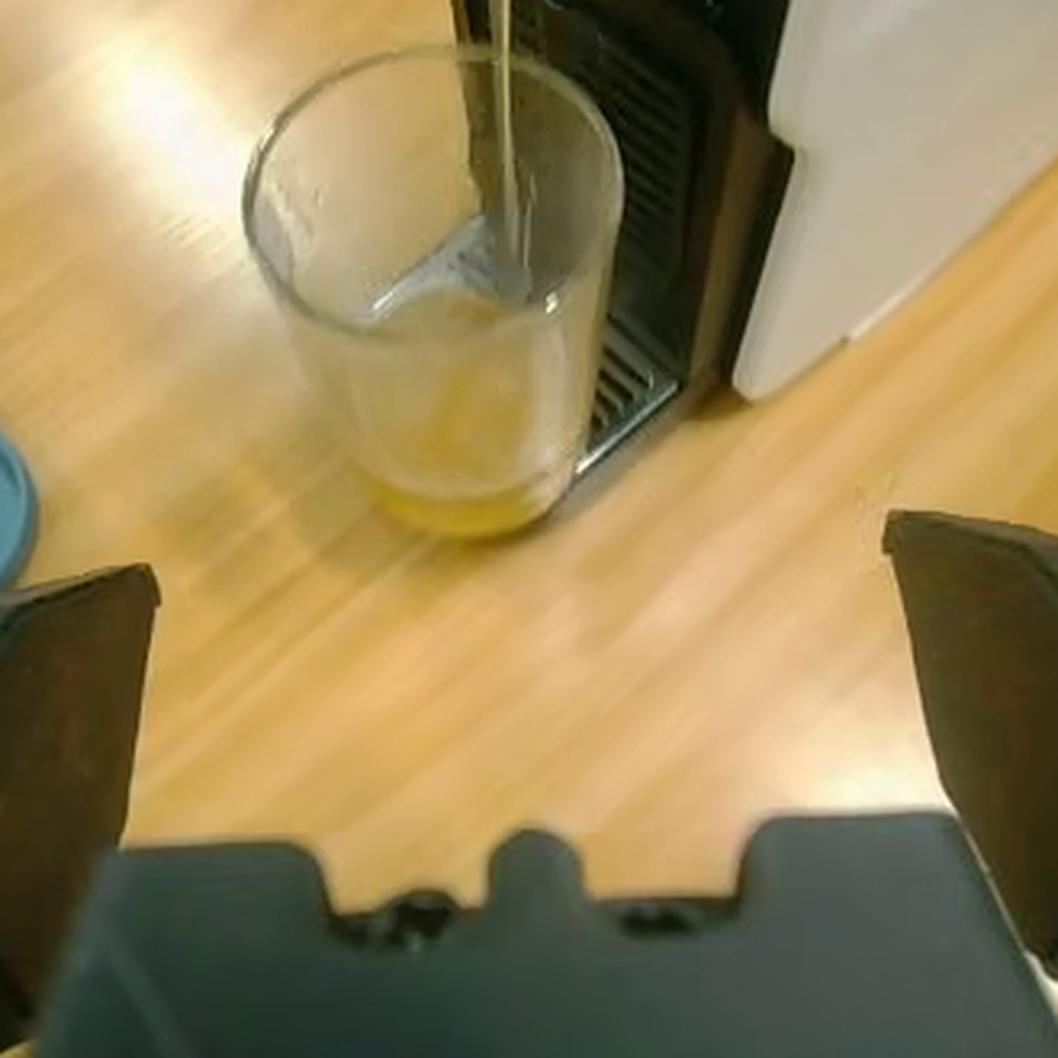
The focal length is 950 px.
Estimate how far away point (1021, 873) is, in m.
0.092
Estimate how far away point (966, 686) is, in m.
0.103
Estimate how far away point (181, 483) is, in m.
0.282
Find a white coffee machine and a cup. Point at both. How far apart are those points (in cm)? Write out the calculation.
White coffee machine: pixel (840, 20), depth: about 16.3 cm
Cup: pixel (442, 384), depth: about 18.2 cm
Difference across the image: about 9.0 cm
Depth difference = 18.2 - 16.3 = 1.9 cm
Straight-line distance = sqrt(difference across the image^2 + depth difference^2) = sqrt(9.0^2 + 1.9^2) = 9.2 cm
